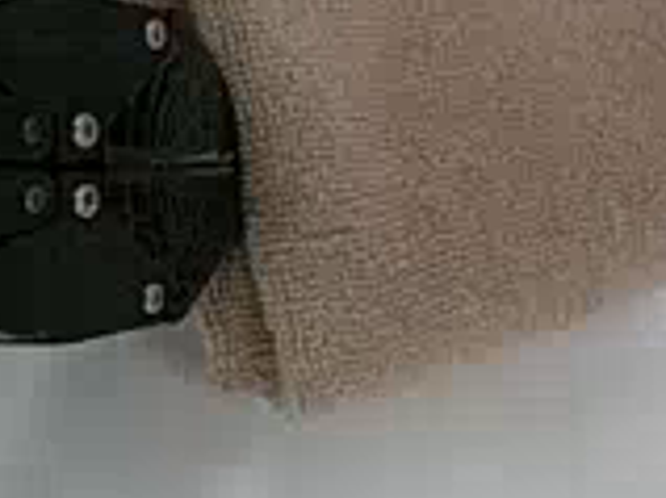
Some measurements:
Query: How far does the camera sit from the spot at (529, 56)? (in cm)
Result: approximately 22.9 centimeters
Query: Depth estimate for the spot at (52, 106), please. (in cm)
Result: approximately 15.7 centimeters
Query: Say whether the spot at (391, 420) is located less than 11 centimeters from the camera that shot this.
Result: no
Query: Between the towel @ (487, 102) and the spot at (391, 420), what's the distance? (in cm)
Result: approximately 8.3 centimeters
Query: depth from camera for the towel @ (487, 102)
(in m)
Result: approximately 0.221 meters
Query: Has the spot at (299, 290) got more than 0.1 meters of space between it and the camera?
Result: yes
